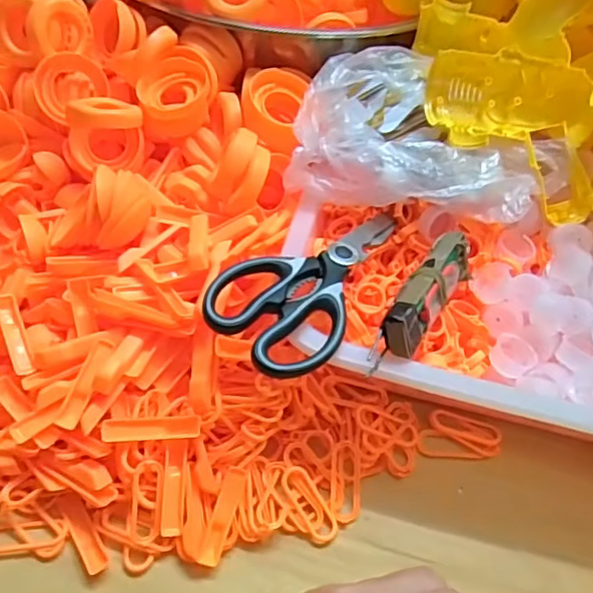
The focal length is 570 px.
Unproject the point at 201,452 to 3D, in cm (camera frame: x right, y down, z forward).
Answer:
(-6.4, 10.5, 38.5)

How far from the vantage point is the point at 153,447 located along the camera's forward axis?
0.389m

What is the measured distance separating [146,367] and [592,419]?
0.962 feet

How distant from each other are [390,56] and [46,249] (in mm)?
305

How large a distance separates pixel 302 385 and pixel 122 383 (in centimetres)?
12.4

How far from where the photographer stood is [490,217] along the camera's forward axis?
43.0 cm

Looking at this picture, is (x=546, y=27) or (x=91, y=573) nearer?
(x=91, y=573)

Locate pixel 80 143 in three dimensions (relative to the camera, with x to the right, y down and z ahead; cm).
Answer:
(-17.6, -12.5, 46.6)

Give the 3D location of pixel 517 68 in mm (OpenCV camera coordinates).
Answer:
(169, -174, 437)

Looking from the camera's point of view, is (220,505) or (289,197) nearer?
(220,505)

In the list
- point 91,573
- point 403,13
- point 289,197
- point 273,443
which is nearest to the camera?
point 91,573

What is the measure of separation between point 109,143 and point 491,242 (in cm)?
32.7

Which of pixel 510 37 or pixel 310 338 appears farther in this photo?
pixel 510 37

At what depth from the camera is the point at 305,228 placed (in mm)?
433

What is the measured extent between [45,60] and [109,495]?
1.121ft

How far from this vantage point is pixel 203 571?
37.3cm

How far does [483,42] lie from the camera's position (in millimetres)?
479

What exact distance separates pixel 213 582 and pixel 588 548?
0.251 metres

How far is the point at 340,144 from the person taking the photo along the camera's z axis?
17.31 inches

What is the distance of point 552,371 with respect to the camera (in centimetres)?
39.2

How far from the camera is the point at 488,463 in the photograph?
1.369 feet

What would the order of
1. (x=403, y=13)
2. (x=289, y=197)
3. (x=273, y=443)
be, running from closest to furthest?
(x=273, y=443) < (x=289, y=197) < (x=403, y=13)

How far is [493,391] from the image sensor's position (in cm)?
36.6
